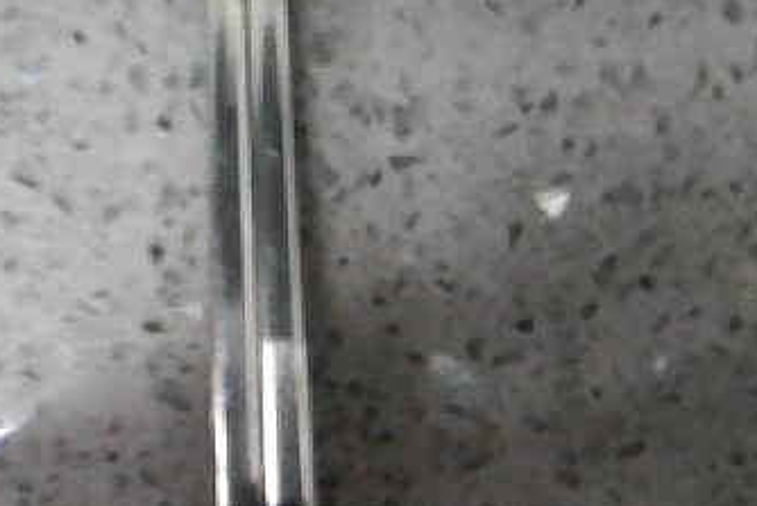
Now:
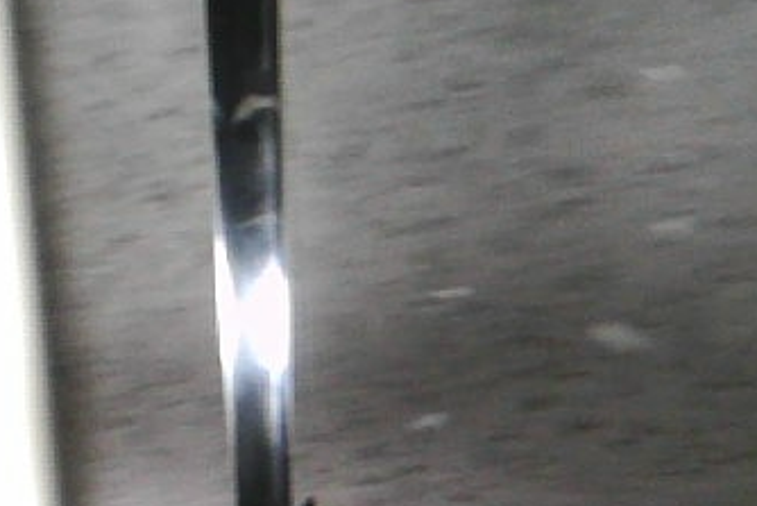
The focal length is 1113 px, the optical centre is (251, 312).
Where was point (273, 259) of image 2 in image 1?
moved
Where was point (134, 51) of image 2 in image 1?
out of view
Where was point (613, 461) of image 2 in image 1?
out of view
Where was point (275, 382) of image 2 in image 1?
moved
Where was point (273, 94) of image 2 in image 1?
moved
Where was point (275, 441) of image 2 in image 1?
moved
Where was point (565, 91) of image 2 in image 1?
out of view
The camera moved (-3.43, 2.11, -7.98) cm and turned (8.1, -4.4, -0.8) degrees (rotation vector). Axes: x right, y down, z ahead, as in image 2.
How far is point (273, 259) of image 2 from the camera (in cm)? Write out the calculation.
Same point in image 1: it moved, so can't triangulate
Estimated depth ≈ 8.8 cm
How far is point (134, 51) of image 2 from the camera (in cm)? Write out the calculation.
Same point in image 1: out of view, so can't triangulate
Estimated depth ≈ 21.0 cm
